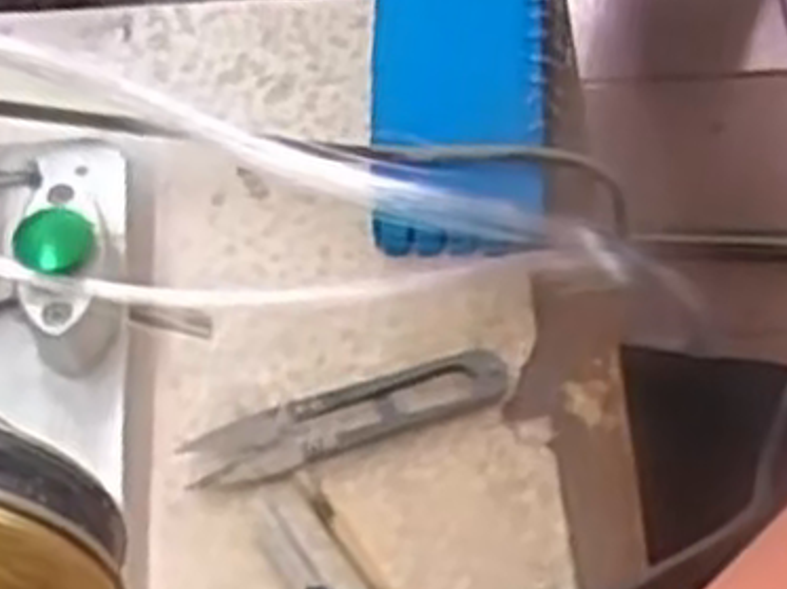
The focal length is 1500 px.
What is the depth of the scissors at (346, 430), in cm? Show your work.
Edge pixels: (188, 471), (509, 369)
Real size parallel to the image plane ≈ 10.7 cm
Apparent size = √((509 - 188)² + (471 - 369)²) = 337 px
Distance from the camera = focal length × real size / apparent size = 1500 × 10.7 / 337 = 47.6 cm
